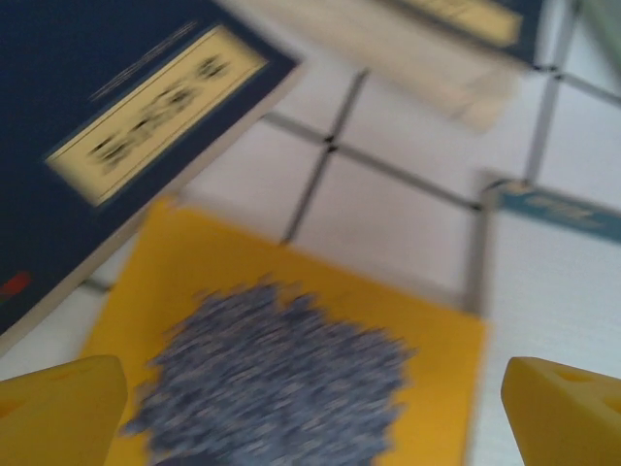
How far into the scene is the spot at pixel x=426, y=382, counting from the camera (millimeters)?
145 millimeters
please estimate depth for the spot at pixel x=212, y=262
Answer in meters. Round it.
0.15 meters
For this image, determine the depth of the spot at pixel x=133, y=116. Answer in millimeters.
162 millimeters
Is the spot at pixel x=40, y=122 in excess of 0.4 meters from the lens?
No
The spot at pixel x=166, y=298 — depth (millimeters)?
141 millimeters
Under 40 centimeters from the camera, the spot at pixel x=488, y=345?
Yes
